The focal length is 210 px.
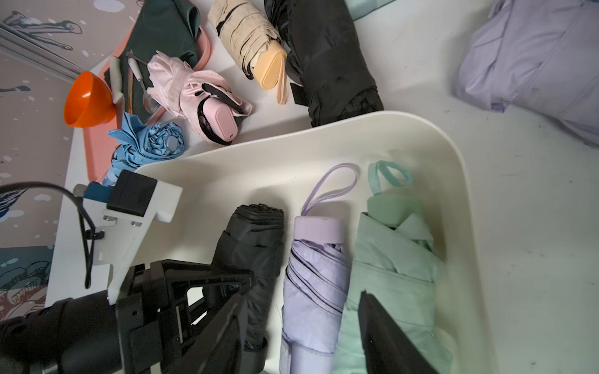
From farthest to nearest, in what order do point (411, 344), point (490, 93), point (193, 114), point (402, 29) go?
point (193, 114), point (402, 29), point (490, 93), point (411, 344)

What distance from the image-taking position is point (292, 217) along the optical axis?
9.66 inches

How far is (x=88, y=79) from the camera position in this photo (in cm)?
43.7

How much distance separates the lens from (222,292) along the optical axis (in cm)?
19.8

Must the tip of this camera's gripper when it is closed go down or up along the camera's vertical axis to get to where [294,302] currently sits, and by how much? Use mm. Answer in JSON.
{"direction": "down", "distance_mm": 50}

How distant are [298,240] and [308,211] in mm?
39

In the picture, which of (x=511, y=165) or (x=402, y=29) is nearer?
(x=511, y=165)

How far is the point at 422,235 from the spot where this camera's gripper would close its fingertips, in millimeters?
109

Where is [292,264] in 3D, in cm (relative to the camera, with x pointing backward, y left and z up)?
(-20.3, 0.7, -7.1)

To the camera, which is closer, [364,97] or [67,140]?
[364,97]

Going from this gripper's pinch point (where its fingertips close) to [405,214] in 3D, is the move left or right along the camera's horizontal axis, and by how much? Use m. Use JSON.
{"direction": "right", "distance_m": 0.079}

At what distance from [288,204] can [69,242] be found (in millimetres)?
549

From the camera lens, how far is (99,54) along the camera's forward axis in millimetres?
584

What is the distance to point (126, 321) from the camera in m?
0.134

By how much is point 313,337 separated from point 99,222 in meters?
0.190

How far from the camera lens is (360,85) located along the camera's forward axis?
0.617 feet

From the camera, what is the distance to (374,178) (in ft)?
0.572

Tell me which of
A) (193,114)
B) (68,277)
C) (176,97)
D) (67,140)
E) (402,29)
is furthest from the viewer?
(67,140)

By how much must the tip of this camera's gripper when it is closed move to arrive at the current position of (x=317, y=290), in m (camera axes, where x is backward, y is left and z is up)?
(-0.087, -0.015, -0.035)

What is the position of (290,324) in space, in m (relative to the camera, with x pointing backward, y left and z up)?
(-0.189, 0.008, -0.118)

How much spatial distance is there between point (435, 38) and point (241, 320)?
0.949 feet

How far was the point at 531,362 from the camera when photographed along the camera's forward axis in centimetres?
15.3

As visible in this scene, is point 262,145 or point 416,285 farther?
point 262,145

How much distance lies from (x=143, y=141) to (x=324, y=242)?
0.975 feet

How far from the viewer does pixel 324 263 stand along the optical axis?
18.6cm

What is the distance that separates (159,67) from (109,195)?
0.749 ft

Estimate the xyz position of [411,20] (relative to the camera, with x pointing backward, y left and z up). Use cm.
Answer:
(-23.1, -12.3, 17.0)
